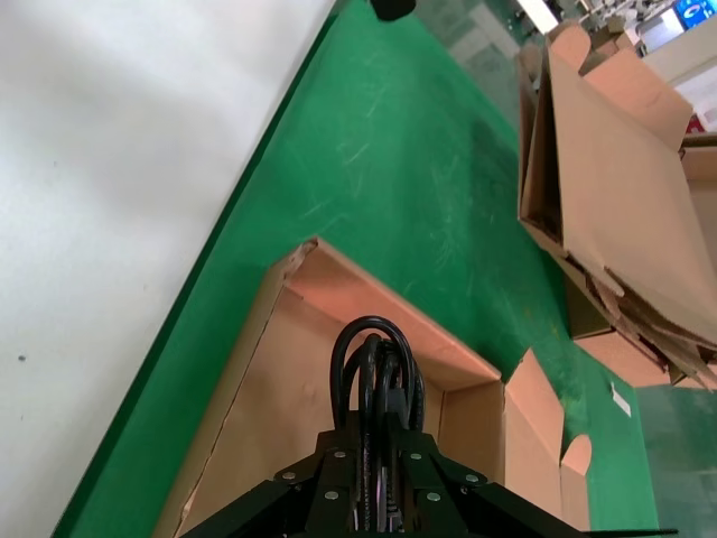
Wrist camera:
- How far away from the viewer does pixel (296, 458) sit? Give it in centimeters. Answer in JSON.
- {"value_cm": 24.9}
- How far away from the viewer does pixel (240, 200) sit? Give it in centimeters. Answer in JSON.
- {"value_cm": 29.3}
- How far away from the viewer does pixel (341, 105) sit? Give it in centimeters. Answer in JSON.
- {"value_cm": 39.0}
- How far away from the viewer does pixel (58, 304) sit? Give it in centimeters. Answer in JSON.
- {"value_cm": 22.3}
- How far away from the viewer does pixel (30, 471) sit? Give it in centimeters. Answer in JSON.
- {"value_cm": 19.2}
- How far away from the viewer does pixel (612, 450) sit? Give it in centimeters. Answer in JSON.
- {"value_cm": 49.5}
